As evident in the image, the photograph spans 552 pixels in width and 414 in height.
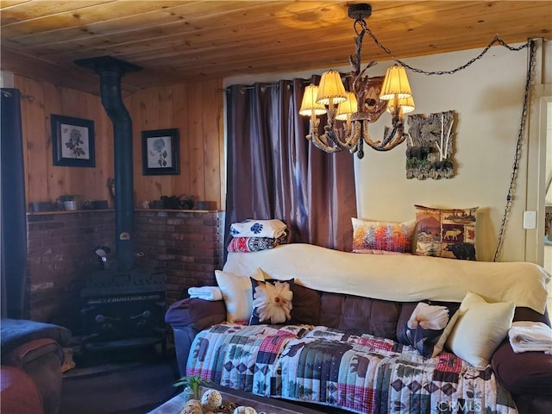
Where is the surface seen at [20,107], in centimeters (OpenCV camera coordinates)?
(-187, -73, 312)

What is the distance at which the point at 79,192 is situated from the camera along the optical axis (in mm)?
3949

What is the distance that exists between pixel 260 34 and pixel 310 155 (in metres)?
1.04

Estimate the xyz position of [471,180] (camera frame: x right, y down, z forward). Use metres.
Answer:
(1.38, -0.19, 3.01)

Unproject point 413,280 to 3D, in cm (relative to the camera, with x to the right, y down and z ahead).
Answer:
(91, 49, 281)

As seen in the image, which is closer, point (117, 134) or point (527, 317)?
point (527, 317)

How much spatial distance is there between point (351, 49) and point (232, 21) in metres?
0.98

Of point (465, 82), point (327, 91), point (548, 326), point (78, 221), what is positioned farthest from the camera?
point (78, 221)

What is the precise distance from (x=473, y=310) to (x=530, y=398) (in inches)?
23.0

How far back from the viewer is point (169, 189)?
4.19 m

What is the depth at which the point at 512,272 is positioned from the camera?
105 inches

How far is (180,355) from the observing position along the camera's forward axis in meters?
2.82

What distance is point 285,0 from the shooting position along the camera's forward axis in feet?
6.99

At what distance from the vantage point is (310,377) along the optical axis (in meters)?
2.36

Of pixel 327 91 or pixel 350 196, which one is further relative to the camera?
pixel 350 196

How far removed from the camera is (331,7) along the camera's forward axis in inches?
87.7

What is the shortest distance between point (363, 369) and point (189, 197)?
95.0 inches

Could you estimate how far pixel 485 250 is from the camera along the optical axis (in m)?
2.99

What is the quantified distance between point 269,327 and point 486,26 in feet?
7.56

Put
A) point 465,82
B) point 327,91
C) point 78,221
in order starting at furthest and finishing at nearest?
point 78,221, point 465,82, point 327,91

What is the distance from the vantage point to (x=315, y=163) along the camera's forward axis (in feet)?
11.1

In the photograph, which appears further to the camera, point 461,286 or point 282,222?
point 282,222

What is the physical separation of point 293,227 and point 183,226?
1.14m
